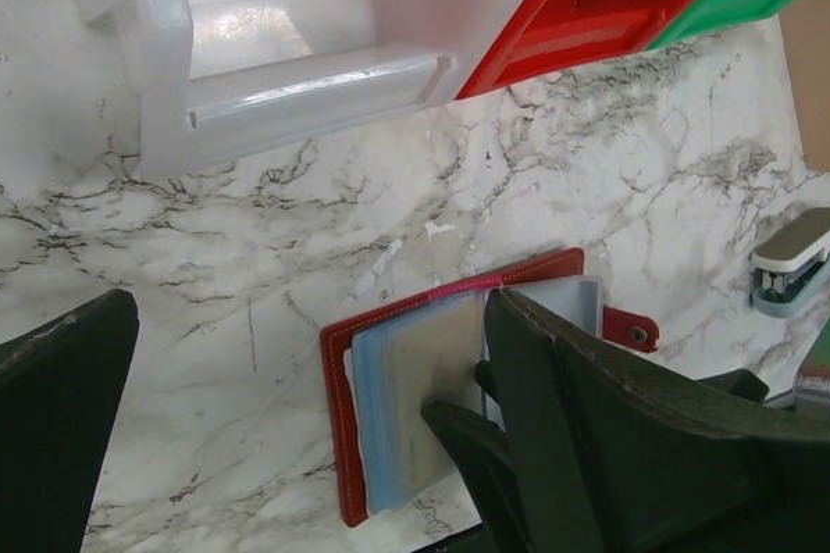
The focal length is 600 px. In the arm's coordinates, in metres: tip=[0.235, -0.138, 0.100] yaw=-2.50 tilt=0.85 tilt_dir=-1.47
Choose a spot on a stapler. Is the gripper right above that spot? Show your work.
Stapler: pixel (797, 260)
Going straight down, the gripper lands at: (197, 242)
Offset right in the picture ≈ 0.428 m
Offset up in the picture ≈ -0.052 m
Picture right, in the arm's axes = (cos(yaw), sin(yaw)) = (cos(-2.50), sin(-2.50)) = (-0.801, -0.598)
Picture up, in the arm's axes = (-sin(yaw), cos(yaw)) = (0.598, -0.801)
Move = offset right · picture right + offset up · picture up = 0.428 · (-0.801, -0.598) + (-0.052) · (0.598, -0.801) = (-0.374, -0.214) m
New position = tip + move = (0.235, -0.138) + (-0.374, -0.214) = (-0.139, -0.352) m
Length of the move = √((-0.374)² + (-0.214)²) = 0.431 m
Lined up (within 0.02 m)? 0.431 ≥ 0.02, so no
